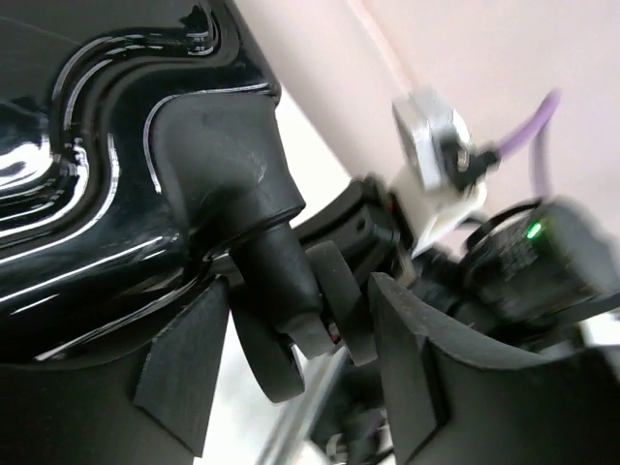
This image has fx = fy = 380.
Prompt: Looking at this photo, what's the depth of the spot at (493, 258)? Tell me briefly.
Response: 22.0cm.

Prompt: Looking at this photo, what's the depth of the spot at (182, 397)? Tell me briefly.
Response: 9.3cm.

Prompt: Looking at this photo, what's the depth of the spot at (70, 219)? Tell me briefly.
Response: 9.0cm.

Prompt: Looking at this photo, what's the depth of the spot at (431, 404)? Tell me briefly.
Response: 7.0cm.

Prompt: Looking at this photo, what's the depth of the spot at (108, 308)? Tell me briefly.
Response: 9.9cm.

Prompt: Looking at this photo, what's the depth of the spot at (410, 88)? Tell me briefly.
Response: 52.2cm.

Prompt: Tell me how far it is between the spot at (493, 258) and the spot at (431, 404). Tell me briefly.
Response: Approximately 17.3cm.

Prompt: the depth at the spot at (578, 141)? Answer in a sentence.
Response: It's roughly 47.3cm from the lens.

